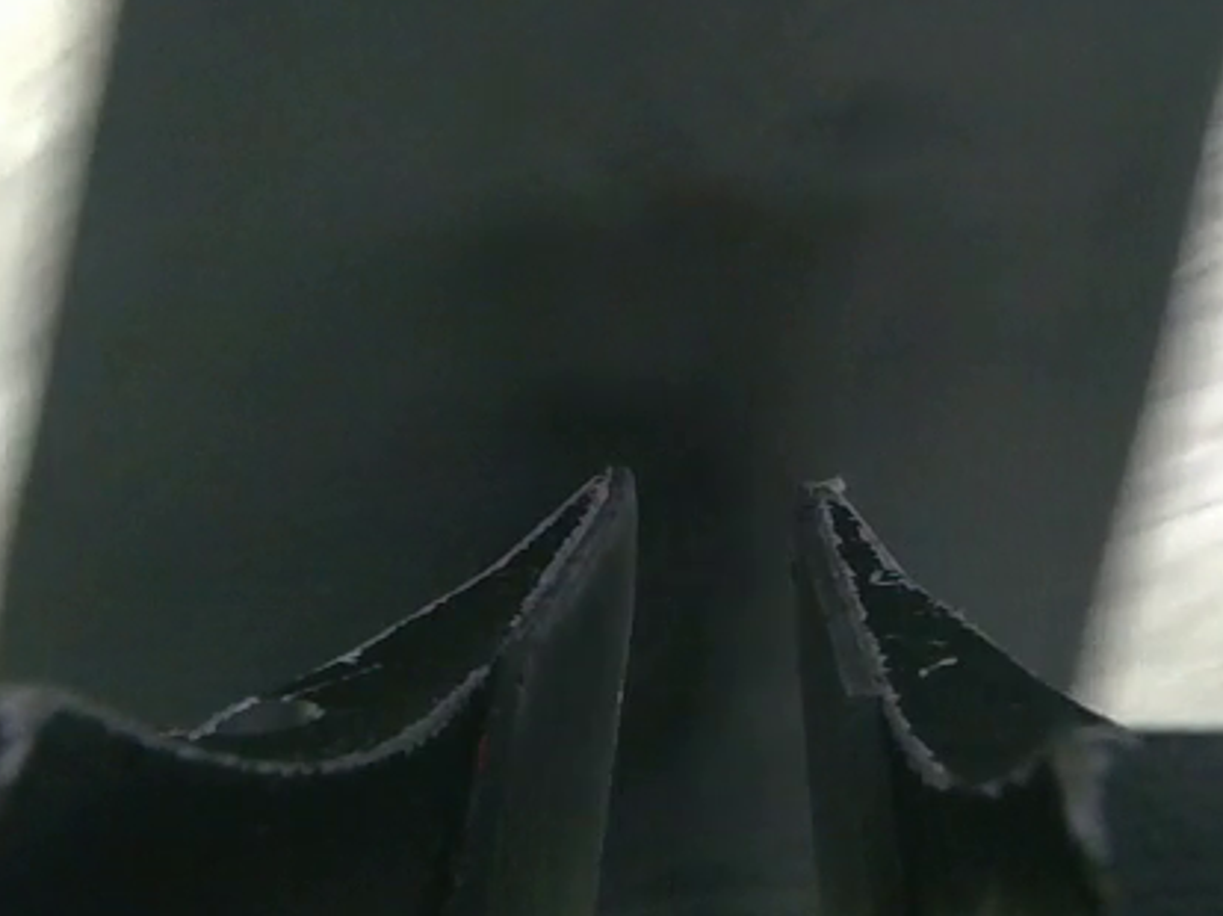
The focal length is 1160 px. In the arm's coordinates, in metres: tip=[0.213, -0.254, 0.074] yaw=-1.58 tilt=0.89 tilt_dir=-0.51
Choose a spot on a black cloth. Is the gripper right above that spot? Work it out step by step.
Black cloth: at (666, 63)
Where the gripper would land: (546, 426)
Offset right in the picture ≈ 0.021 m
Offset up in the picture ≈ 0.063 m
Picture right, in the arm's axes = (cos(yaw), sin(yaw)) = (cos(-1.58), sin(-1.58)) = (-0.009, -1.000)
Picture up, in the arm's axes = (-sin(yaw), cos(yaw)) = (1.000, -0.009)
Move = offset right × picture right + offset up × picture up = 0.021 × (-0.009, -1.000) + 0.063 × (1.000, -0.009) = (0.063, -0.022) m
Target = tip + move = (0.213, -0.254) + (0.063, -0.022) = (0.276, -0.276) m
Distance to move = √(0.063² + (-0.022)²) = 0.067 m
Lined up (within 0.02 m)? 0.067 ≥ 0.02, so no
